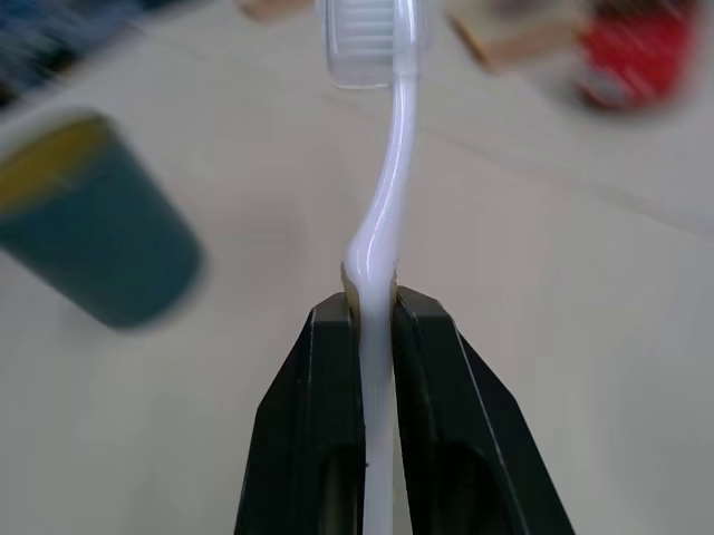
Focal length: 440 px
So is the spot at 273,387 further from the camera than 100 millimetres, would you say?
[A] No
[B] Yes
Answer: [A] No
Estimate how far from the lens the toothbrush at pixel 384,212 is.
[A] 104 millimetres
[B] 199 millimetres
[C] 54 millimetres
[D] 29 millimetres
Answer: [A] 104 millimetres
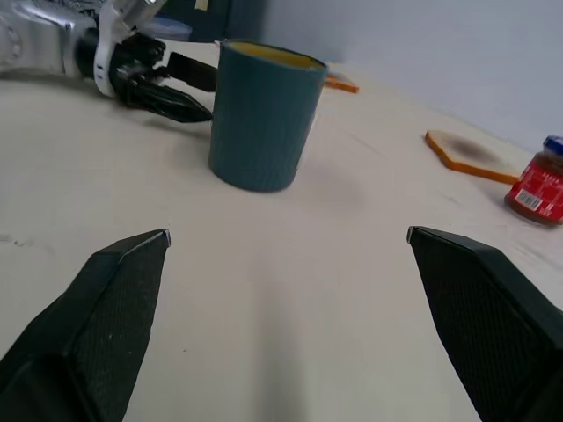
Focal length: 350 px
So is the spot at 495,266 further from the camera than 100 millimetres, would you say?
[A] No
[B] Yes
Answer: [A] No
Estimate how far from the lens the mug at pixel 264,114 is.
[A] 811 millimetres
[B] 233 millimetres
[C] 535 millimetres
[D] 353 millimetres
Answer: [B] 233 millimetres
